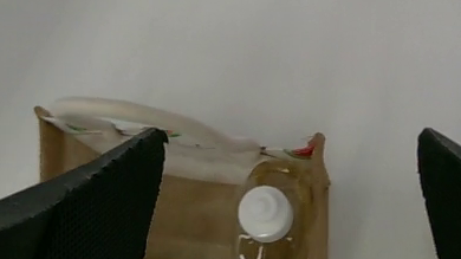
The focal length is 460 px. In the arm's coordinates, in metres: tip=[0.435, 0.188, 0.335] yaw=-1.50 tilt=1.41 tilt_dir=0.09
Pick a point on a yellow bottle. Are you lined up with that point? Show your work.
Yellow bottle: at (274, 204)
Spot straight below the gripper: (307, 237)
Offset right in the picture ≈ -0.018 m
Offset up in the picture ≈ 0.012 m
Picture right, in the arm's axes = (cos(yaw), sin(yaw)) = (cos(-1.50), sin(-1.50)) = (0.071, -0.997)
Picture up, in the arm's axes = (-sin(yaw), cos(yaw)) = (0.997, 0.071)
Move = offset right × picture right + offset up × picture up = -0.018 × (0.071, -0.997) + 0.012 × (0.997, 0.071) = (0.011, 0.019) m
Target = tip + move = (0.435, 0.188) + (0.011, 0.019) = (0.446, 0.207) m
Distance to move = √(0.011² + 0.019²) = 0.022 m
Lined up (within 0.02 m)? 0.022 ≥ 0.02, so no
